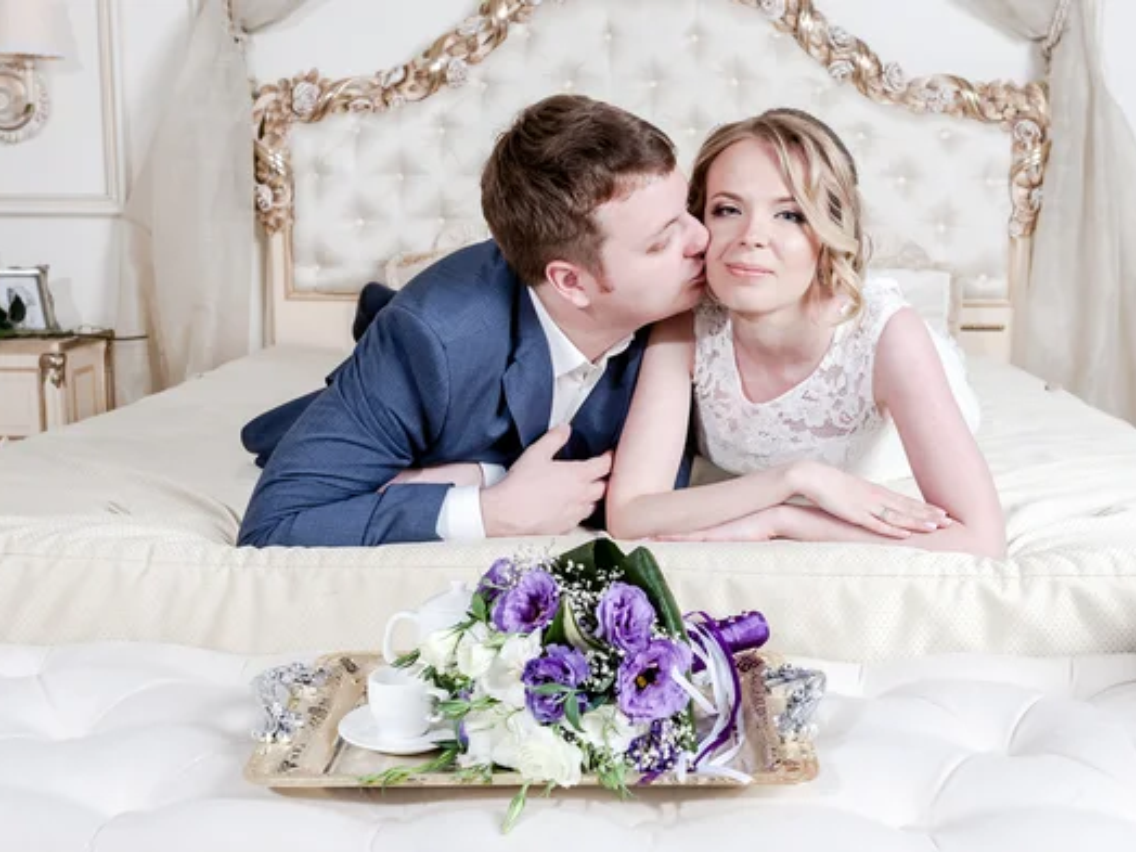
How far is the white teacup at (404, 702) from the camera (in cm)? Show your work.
Endpoints: (400, 668), (400, 739)
True size ≈ 6.9 cm
Apparent size = 739 - 668 = 71 px
Focal length ≈ 1390 px
Distance from the camera = focal length * true size / apparent size = 1390 * 6.9 / 71 = 135.1 cm
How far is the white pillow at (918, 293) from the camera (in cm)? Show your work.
Endpoints: (874, 268), (952, 331)
True size ≈ 28.6 cm
Apparent size = sqrt((952 - 874)^2 + (331 - 268)^2) = 100 px
Distance from the camera = focal length * true size / apparent size = 1390 * 28.6 / 100 = 397.5 cm
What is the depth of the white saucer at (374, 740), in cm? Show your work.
Endpoints: (342, 717), (450, 741)
True size ≈ 10.9 cm
Apparent size = sqrt((450 - 342)^2 + (741 - 717)^2) = 111 px
Distance from the camera = focal length * true size / apparent size = 1390 * 10.9 / 111 = 136.5 cm
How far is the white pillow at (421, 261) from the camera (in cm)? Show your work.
Endpoints: (394, 289), (453, 248)
True size ≈ 21.7 cm
Apparent size = sqrt((453 - 394)^2 + (289 - 248)^2) = 72 px
Distance from the camera = focal length * true size / apparent size = 1390 * 21.7 / 72 = 418.9 cm
